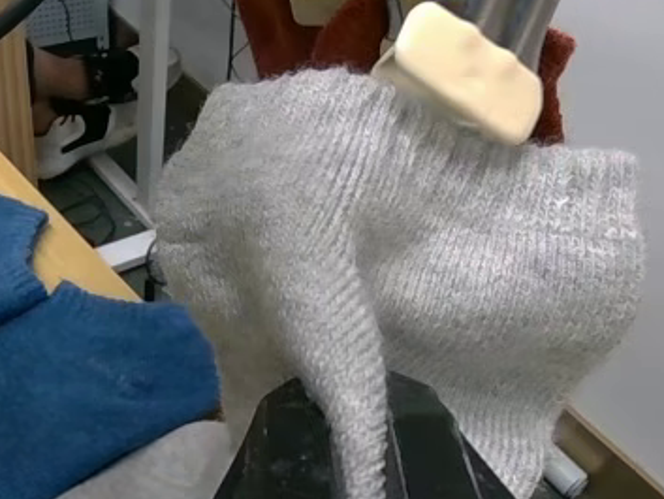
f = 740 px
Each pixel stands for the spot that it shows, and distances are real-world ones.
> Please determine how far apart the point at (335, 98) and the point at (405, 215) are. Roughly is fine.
About 17 mm.
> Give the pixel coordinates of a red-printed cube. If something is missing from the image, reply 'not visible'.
not visible
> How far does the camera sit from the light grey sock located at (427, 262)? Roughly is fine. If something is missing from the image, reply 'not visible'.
About 95 mm.
